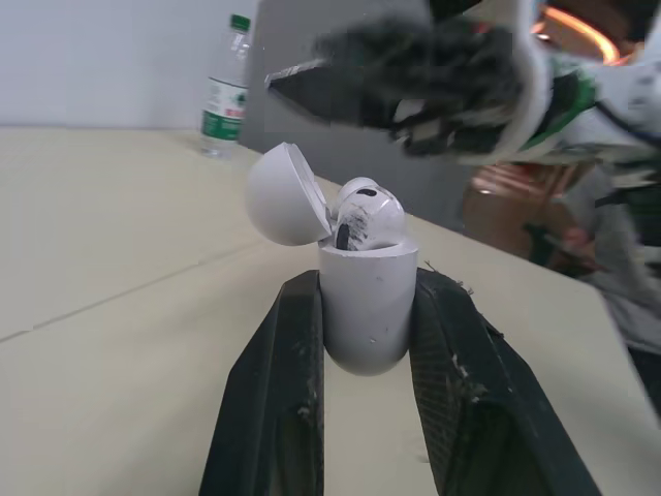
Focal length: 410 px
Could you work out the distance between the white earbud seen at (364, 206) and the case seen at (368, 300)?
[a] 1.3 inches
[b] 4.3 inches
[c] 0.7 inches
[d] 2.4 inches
[c] 0.7 inches

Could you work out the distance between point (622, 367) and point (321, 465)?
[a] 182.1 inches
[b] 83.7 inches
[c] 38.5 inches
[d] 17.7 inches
[d] 17.7 inches

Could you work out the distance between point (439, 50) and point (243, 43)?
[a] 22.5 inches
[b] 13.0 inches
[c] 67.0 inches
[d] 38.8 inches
[a] 22.5 inches

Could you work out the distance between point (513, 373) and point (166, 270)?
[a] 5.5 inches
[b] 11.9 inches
[b] 11.9 inches

